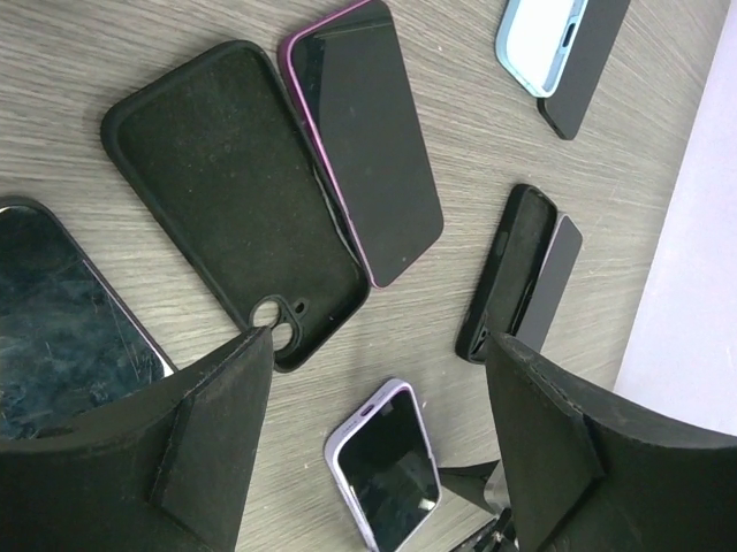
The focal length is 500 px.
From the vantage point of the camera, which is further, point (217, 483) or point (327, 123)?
point (327, 123)

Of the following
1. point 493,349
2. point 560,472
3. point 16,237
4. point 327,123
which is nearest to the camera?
point 560,472

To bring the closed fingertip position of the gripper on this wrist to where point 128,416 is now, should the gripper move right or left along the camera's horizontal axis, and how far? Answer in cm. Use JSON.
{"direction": "left", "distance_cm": 4.1}

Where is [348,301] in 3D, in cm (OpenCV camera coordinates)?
(-1.1, 1.5, 28.9)

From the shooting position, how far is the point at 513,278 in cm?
42.2

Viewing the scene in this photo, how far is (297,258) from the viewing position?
25.4 cm

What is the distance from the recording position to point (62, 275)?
0.181 metres

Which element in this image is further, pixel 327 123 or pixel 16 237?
pixel 327 123

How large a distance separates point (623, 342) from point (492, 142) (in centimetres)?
53.3

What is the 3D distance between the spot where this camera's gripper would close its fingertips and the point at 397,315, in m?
0.186

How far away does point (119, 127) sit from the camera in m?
0.181

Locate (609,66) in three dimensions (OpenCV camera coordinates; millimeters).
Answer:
(226, -197, 454)

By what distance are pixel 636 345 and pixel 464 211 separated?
581 mm

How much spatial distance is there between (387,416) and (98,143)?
0.248 m

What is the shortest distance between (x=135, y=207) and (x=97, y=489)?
0.520ft

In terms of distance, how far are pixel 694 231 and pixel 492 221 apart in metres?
0.513

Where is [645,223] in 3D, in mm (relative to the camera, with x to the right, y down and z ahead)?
(379, -72, 663)

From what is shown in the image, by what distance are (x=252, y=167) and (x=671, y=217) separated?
729 millimetres

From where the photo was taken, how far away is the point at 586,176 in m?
0.485

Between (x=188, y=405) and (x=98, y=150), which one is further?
(x=98, y=150)

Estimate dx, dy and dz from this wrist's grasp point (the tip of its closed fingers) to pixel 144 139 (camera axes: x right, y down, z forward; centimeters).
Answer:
(-8.6, -7.0, 3.9)

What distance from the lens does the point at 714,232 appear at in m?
0.703

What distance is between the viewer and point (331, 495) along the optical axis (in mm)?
338

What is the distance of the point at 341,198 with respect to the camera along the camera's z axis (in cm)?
25.8

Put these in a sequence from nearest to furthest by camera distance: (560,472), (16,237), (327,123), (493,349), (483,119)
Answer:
(560,472) → (493,349) → (16,237) → (327,123) → (483,119)

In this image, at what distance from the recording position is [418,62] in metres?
0.283

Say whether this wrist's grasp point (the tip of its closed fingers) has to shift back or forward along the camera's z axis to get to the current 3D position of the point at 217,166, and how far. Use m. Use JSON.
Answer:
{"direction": "forward", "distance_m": 0.062}
